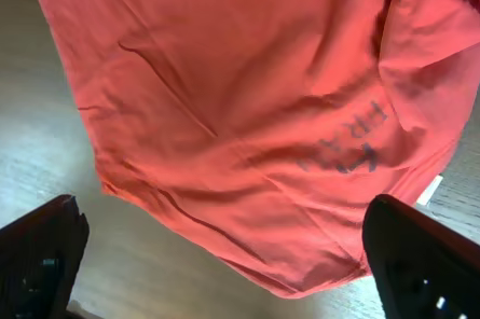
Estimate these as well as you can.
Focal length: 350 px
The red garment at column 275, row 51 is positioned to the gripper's right.
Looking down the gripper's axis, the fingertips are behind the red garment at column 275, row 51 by 26.5 cm.
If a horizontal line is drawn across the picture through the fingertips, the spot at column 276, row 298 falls below it.
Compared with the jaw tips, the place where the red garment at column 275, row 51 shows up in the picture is higher.
